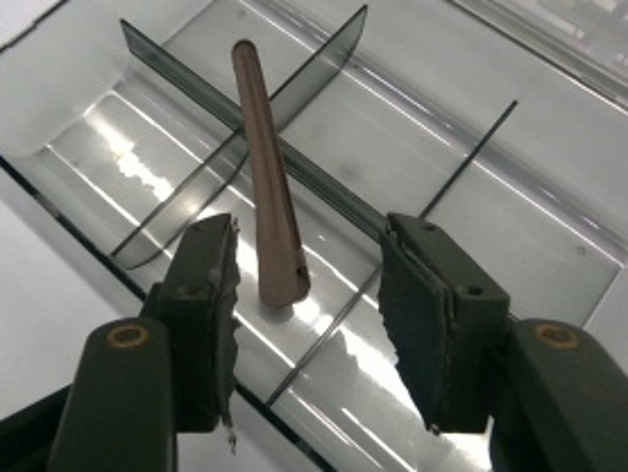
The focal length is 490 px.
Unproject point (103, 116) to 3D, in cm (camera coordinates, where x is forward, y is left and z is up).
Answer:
(17.4, 7.8, 4.4)

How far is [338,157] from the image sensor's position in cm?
17.7

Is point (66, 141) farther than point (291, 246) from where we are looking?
Yes

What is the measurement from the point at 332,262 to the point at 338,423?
0.163 ft

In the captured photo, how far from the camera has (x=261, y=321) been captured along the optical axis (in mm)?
157

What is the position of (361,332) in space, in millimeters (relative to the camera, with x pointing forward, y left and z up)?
(159, -15, -30)

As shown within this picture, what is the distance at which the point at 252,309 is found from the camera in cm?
15.8

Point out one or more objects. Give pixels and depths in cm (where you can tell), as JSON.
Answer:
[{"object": "slim brown stick", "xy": [268, 182], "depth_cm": 13.1}, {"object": "clear plastic box", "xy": [420, 169]}]

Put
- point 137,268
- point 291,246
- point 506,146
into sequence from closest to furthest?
point 291,246
point 137,268
point 506,146

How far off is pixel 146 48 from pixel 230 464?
138 mm

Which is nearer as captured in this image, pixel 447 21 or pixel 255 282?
pixel 255 282

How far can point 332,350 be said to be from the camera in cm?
15.6

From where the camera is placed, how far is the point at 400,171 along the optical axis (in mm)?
177

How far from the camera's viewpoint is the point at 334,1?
199 mm

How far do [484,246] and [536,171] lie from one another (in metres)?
0.04

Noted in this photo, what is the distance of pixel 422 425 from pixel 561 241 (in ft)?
0.26

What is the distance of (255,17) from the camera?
0.636 ft

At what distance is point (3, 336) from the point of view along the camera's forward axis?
149 mm
